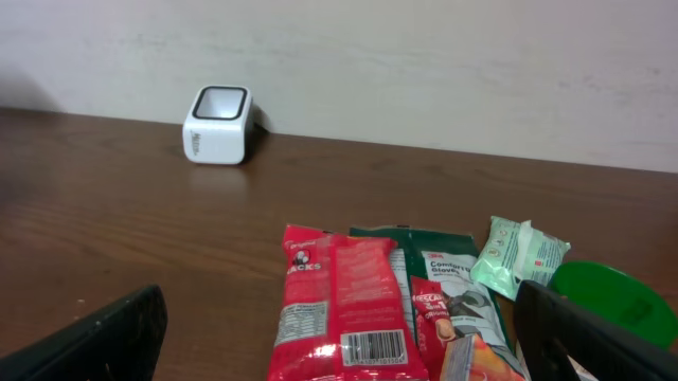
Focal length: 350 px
In the direction the gripper is pointing, how far off is the green pack at <523, 253>? The approach-axis offset between the TCP and the green pack at <523, 253> is 0.212 m.
sideways and vertical correction to aim the gripper at the red snack bag at <434, 328>? The planar move that aligns the end effector with the red snack bag at <434, 328> is 0.075 m to the right and 0.135 m down.
find the forward offset of the red snack bag at <434, 328> from the fingertips along the gripper's axis Along the tool axis, the red snack bag at <434, 328> sits beyond the tool tip by 0.123 m.
